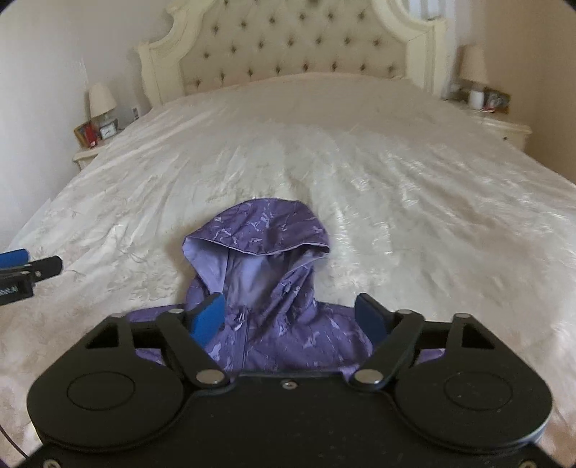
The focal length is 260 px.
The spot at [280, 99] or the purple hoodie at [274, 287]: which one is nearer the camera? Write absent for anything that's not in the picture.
The purple hoodie at [274, 287]
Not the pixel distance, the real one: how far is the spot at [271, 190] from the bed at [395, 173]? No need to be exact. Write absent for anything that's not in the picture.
290 mm
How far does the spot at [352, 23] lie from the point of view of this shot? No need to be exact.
1080 mm
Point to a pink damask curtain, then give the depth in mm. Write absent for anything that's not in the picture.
absent
